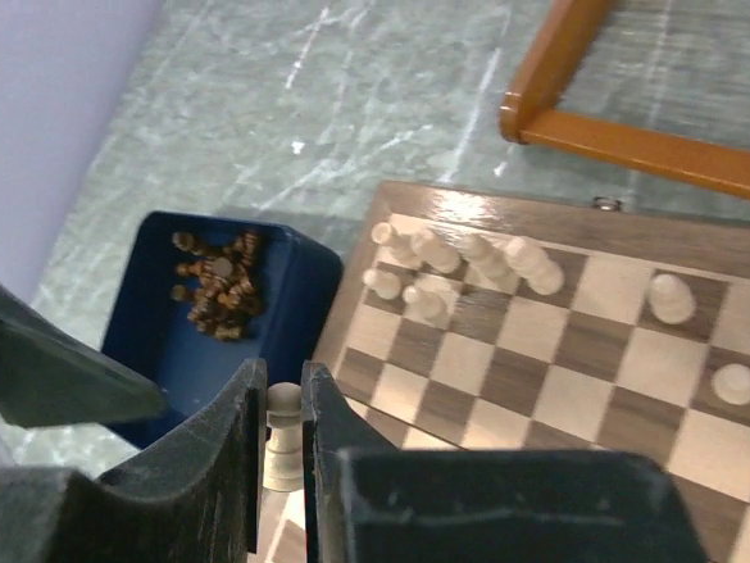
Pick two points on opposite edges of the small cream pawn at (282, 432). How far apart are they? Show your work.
Real span ≈ 2.9 cm
Edges: (282, 382), (282, 490)
Span in the image = 490 - 382 = 108 px
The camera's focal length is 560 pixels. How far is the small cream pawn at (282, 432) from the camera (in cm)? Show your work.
Distance = focal length · real span / span in the image = 560 · 2.9 / 108 = 15.0 cm
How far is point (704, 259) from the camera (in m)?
0.256
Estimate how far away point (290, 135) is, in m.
0.480
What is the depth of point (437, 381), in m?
0.320
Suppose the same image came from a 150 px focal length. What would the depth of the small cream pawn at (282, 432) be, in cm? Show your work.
Distance = focal length · real span / span in the image = 150 · 2.9 / 108 = 4.0 cm
